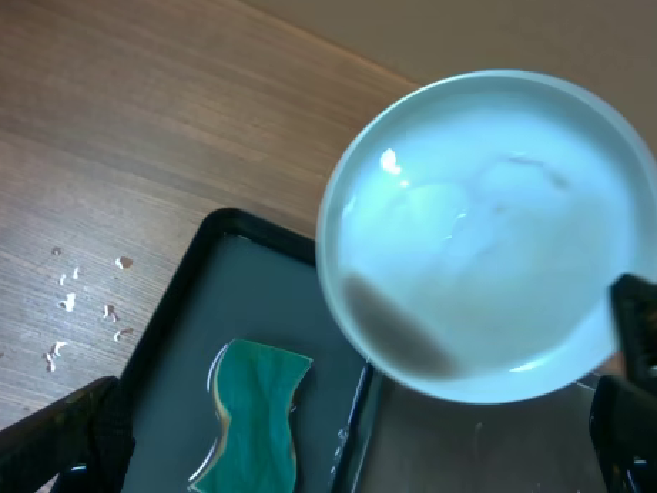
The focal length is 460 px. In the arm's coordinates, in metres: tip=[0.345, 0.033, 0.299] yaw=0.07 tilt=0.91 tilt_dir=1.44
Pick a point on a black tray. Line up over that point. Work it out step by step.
Black tray: pixel (241, 294)
Going straight down, the gripper lands at: (262, 435)
Gap right in the picture ≈ -0.028 m
Gap up in the picture ≈ 0.114 m
Picture right, in the arm's axes = (cos(yaw), sin(yaw)) = (cos(0.07), sin(0.07)) = (0.998, 0.070)
Picture up, in the arm's axes = (-sin(yaw), cos(yaw)) = (-0.070, 0.998)
Move = gap right × picture right + gap up × picture up = -0.028 × (0.998, 0.070) + 0.114 × (-0.070, 0.998) = (-0.036, 0.112) m
Goal = tip + move = (0.345, 0.033) + (-0.036, 0.112) = (0.309, 0.145) m
Length of the move = √((-0.036)² + 0.112²) = 0.118 m
Lined up before the move (within 0.02 m)? 0.118 ≥ 0.02, so no
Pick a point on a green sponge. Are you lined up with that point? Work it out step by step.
Green sponge: pixel (261, 371)
Going straight down, the gripper lands at: (262, 435)
Gap right in the picture ≈ -0.006 m
Gap up in the picture ≈ 0.047 m
Picture right, in the arm's axes = (cos(yaw), sin(yaw)) = (cos(0.07), sin(0.07)) = (0.998, 0.070)
Picture up, in the arm's axes = (-sin(yaw), cos(yaw)) = (-0.070, 0.998)
Move = gap right × picture right + gap up × picture up = -0.006 × (0.998, 0.070) + 0.047 × (-0.070, 0.998) = (-0.009, 0.046) m
Goal = tip + move = (0.345, 0.033) + (-0.009, 0.046) = (0.336, 0.079) m
Length of the move = √((-0.009)² + 0.046²) = 0.047 m
Lined up (within 0.02 m)? 0.047 ≥ 0.02, so no
